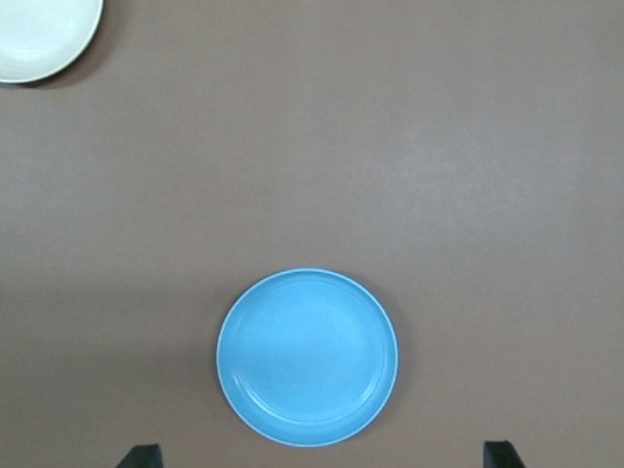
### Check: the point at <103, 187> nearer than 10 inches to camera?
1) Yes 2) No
2

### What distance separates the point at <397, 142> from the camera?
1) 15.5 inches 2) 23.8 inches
2

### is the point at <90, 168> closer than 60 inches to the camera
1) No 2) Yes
2

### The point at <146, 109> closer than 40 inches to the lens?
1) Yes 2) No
1

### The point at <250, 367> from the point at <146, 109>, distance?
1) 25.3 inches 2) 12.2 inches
2

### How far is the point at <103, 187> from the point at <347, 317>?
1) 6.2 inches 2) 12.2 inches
2

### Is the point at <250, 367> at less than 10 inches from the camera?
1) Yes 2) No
2

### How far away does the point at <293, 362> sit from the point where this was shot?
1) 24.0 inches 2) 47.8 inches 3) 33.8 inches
1

